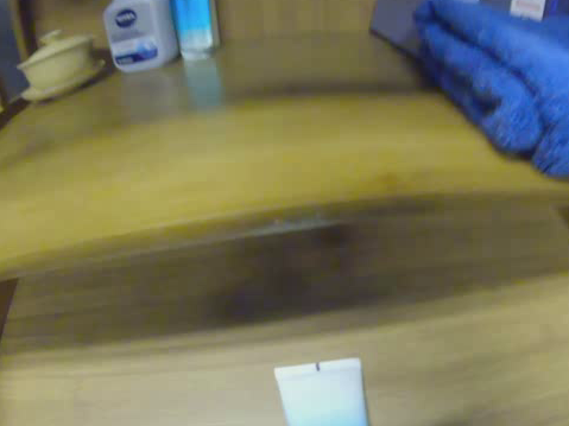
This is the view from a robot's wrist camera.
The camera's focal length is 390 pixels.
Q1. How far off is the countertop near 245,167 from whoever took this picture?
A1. around 16.4 centimeters

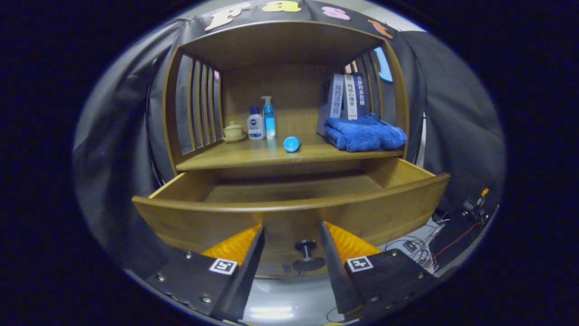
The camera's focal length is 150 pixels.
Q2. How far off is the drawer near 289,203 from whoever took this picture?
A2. around 13.5 centimeters

